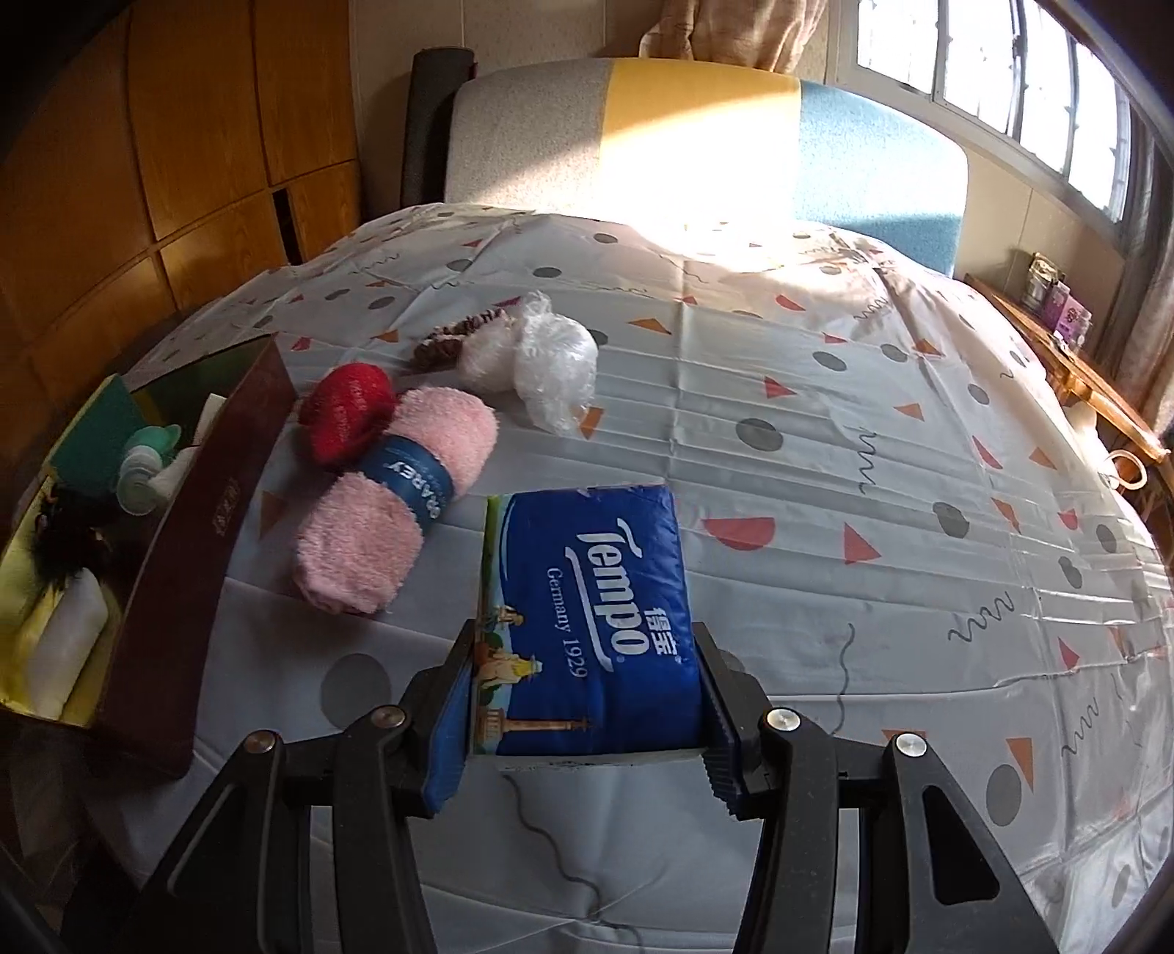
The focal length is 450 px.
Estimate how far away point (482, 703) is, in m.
0.091
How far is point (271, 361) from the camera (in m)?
0.240
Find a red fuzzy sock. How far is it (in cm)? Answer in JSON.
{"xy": [348, 409], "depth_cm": 22.5}
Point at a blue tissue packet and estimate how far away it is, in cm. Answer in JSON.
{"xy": [585, 664], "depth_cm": 9.4}
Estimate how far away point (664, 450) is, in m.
0.242
